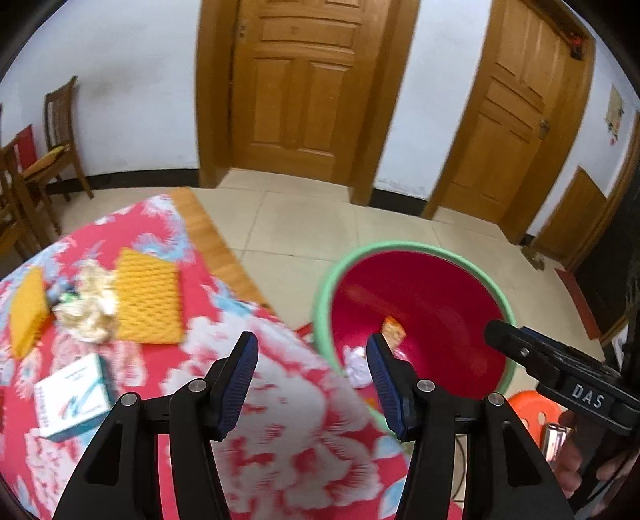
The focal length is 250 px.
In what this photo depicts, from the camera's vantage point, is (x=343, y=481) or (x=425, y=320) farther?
(x=425, y=320)

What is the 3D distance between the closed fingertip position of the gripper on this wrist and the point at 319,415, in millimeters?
65

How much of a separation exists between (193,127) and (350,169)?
955mm

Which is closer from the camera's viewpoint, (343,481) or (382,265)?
(343,481)

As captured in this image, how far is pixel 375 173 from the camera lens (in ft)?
3.944

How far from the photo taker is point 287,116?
3.963ft

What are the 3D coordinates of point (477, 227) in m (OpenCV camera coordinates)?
(1.178, -0.334, 1.485)

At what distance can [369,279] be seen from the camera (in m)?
0.337

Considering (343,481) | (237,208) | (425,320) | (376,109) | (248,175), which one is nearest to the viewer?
(343,481)

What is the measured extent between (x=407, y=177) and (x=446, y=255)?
3.592 feet

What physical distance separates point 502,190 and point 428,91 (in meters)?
1.023

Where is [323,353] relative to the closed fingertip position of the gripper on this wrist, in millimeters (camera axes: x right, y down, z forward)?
(7, 36, 79)

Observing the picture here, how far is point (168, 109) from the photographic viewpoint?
0.923 m

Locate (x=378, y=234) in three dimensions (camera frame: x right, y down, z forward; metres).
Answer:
(0.322, -0.199, 1.212)

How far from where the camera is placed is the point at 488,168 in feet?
4.134

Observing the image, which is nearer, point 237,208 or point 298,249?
point 298,249

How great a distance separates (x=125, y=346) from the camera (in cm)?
15.3

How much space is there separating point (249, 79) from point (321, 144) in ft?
1.966

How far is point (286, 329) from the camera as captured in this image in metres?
0.190

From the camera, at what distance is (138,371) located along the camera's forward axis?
0.142 meters

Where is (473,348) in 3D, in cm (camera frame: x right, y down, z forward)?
(23.0, 10.8, 29.4)

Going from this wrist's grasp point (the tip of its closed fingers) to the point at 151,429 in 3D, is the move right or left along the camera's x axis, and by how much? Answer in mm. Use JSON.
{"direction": "left", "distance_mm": 55}

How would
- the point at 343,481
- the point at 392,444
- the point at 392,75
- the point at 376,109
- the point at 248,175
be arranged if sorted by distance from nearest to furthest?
the point at 343,481
the point at 392,444
the point at 392,75
the point at 376,109
the point at 248,175

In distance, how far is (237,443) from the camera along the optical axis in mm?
128

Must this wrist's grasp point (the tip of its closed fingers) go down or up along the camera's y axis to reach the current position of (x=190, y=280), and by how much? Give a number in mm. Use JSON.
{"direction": "up", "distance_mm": 28}

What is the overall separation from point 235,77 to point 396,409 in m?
1.570

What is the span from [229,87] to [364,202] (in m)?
1.050
